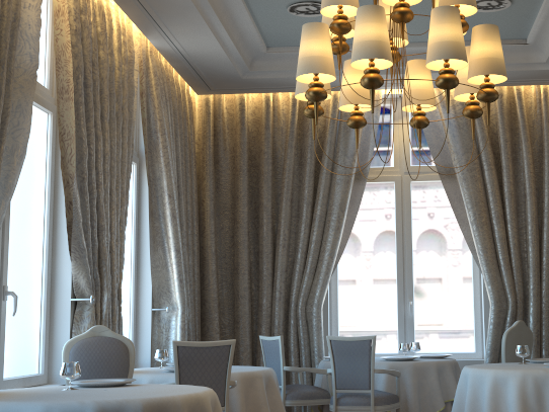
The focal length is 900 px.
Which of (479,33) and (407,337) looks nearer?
(479,33)

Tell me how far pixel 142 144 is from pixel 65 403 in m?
5.56

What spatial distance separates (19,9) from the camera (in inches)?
246

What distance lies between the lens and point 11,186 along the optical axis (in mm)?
6037

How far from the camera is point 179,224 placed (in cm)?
963

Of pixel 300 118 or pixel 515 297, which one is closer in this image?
pixel 515 297

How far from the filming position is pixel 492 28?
5698mm

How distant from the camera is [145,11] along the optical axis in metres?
8.29

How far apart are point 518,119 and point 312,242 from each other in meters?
2.90

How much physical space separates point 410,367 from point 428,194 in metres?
9.00

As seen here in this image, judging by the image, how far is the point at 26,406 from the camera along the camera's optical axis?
482cm

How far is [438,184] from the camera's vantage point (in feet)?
57.6

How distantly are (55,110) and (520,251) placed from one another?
18.8 feet

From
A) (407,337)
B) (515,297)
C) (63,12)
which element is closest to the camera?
(63,12)

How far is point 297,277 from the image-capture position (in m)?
10.7

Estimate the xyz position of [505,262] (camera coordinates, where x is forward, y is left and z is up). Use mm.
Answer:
(10358, -2709, -665)

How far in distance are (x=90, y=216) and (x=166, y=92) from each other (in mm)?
2614

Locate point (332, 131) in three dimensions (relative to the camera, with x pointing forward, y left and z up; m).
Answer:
(10.95, -0.71, 0.92)

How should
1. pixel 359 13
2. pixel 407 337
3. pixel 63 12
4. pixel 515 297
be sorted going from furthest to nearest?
pixel 407 337
pixel 515 297
pixel 63 12
pixel 359 13

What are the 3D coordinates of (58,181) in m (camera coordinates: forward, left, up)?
(7.62, 1.79, 0.20)

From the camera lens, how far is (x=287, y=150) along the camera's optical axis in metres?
11.0

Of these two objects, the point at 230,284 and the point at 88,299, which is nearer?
the point at 88,299

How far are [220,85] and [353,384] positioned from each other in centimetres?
422
